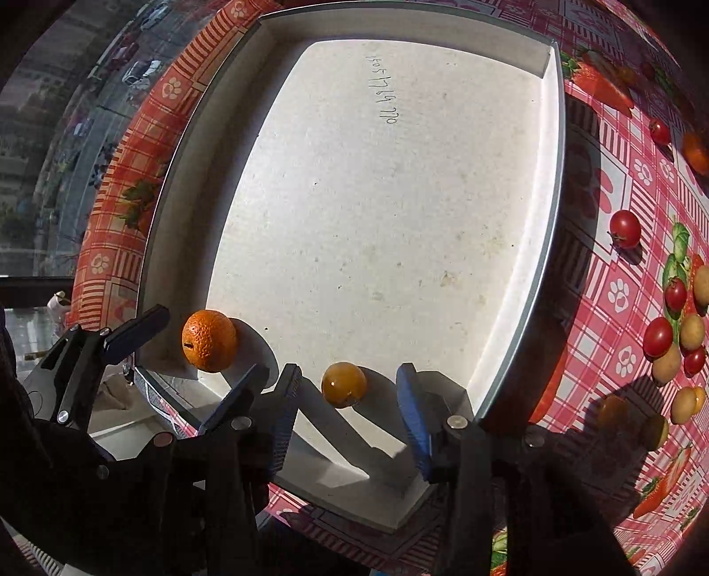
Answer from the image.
For the brownish round fruit at (x=343, y=387), the width is 0.022 meters.
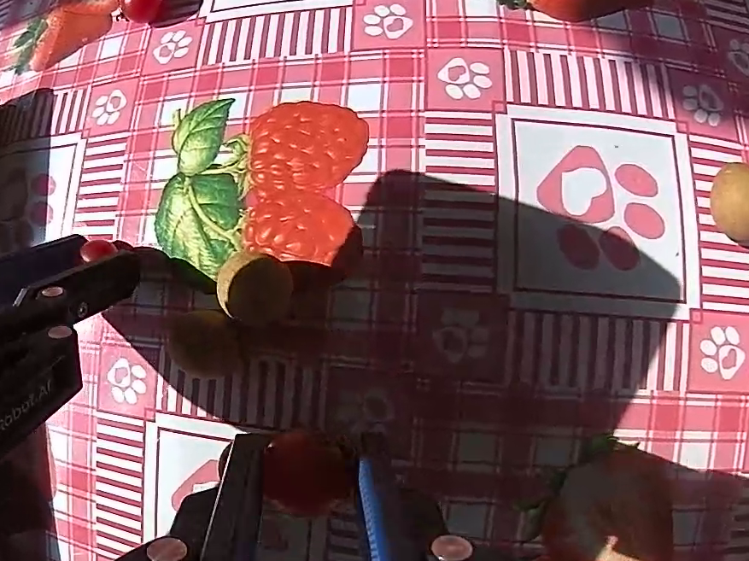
For the round tan fruit at (x=201, y=338), the width is 0.024 meters.
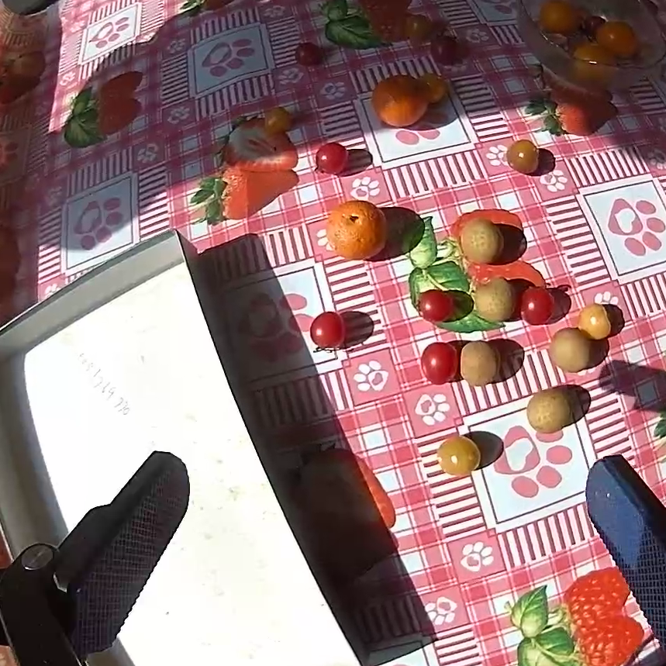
For the orange at (x=356, y=228), the width is 0.036 meters.
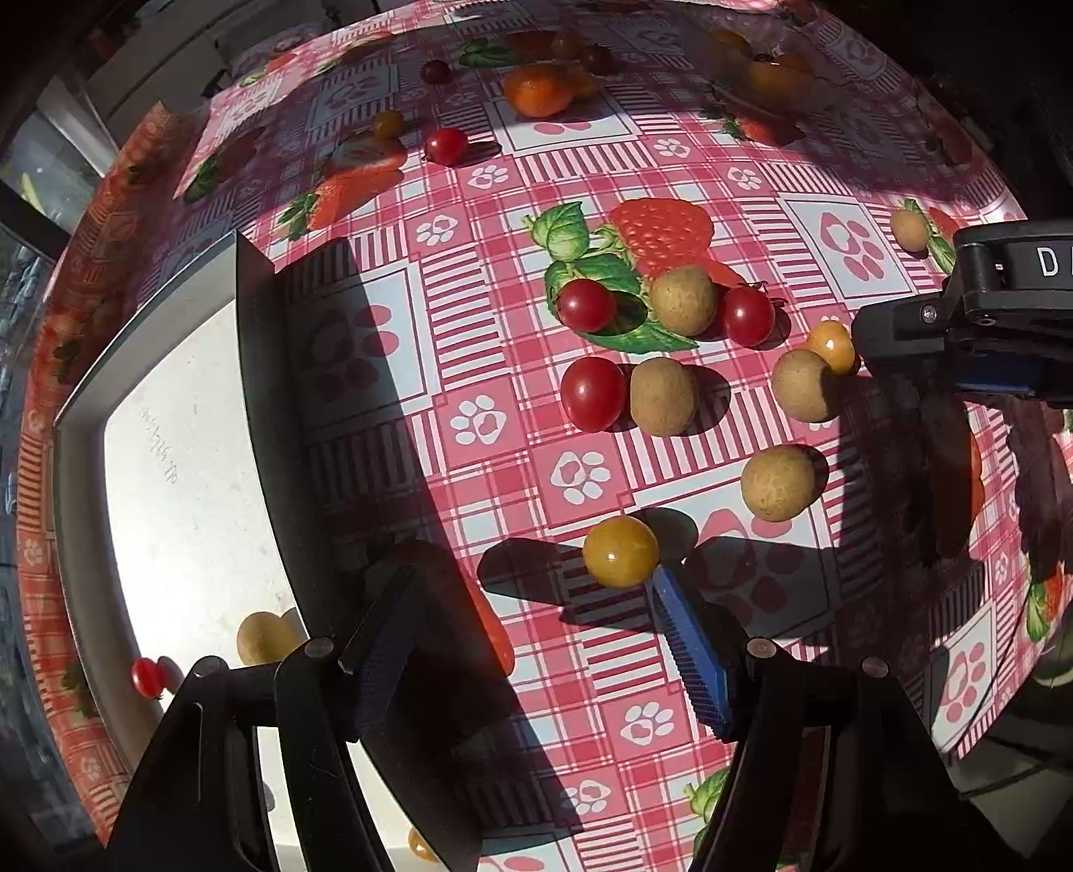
For the red cherry tomato at (x=594, y=383), the width is 0.020 meters.
